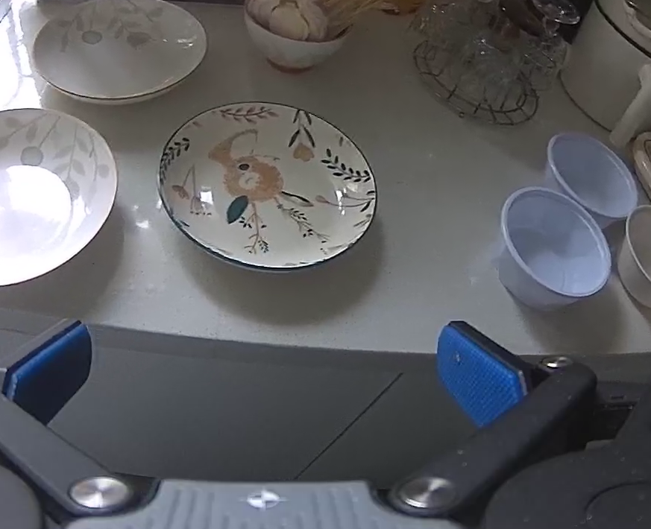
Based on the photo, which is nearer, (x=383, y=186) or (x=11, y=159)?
(x=11, y=159)

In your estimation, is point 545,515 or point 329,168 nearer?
point 545,515

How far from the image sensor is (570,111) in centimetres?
67.9

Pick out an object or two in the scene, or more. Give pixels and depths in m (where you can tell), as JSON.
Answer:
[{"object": "white leaf-pattern plate", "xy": [10, 194], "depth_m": 0.425}, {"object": "glass stand", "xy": [482, 57]}, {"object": "garlic bowl", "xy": [293, 30], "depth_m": 0.518}, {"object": "cooker", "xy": [640, 43], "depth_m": 0.566}, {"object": "floral plate", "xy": [267, 184], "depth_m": 0.488}]

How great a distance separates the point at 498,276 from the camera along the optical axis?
501mm

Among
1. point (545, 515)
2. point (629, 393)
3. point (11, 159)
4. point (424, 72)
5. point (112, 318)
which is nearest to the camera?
point (545, 515)

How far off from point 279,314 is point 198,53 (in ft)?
0.93

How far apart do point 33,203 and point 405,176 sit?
347 millimetres

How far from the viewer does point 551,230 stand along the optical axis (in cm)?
52.6

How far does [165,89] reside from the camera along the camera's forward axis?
49.0 cm

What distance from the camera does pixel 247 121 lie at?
508mm

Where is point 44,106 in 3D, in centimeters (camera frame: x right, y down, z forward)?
(-27.8, -15.3, 49.0)

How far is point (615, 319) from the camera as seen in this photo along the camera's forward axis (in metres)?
0.50

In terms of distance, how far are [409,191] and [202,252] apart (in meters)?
0.21

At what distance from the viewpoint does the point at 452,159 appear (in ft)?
1.88

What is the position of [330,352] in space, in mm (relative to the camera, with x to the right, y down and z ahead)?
(5, 68, 430)

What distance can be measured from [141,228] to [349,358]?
199mm

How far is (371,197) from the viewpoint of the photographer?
1.569ft
